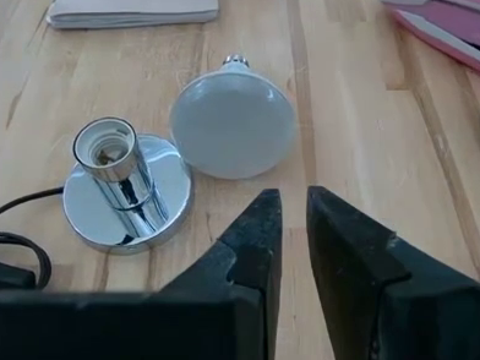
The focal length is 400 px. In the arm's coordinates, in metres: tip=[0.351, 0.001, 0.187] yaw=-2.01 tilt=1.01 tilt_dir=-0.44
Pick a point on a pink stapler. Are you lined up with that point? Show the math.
Pink stapler: at (473, 17)
Where the gripper would land if lowered straight down: (268, 350)
Error right in the image ~ 0.191 m
Error up in the image ~ 0.266 m
Image right, in the arm's axes = (cos(yaw), sin(yaw)) = (cos(-2.01), sin(-2.01)) = (-0.425, -0.905)
Image up, in the arm's axes = (-sin(yaw), cos(yaw)) = (0.905, -0.425)
Move = error right * image right + error up * image up = 0.191 * (-0.425, -0.905) + 0.266 * (0.905, -0.425) = (0.160, -0.286) m
New position = tip + move = (0.351, 0.001) + (0.160, -0.286) = (0.511, -0.285) m
Distance to move = sqrt(0.160**2 + (-0.286)**2) = 0.328 m
Lined up (within 0.02 m)? 0.328 >= 0.02, so no
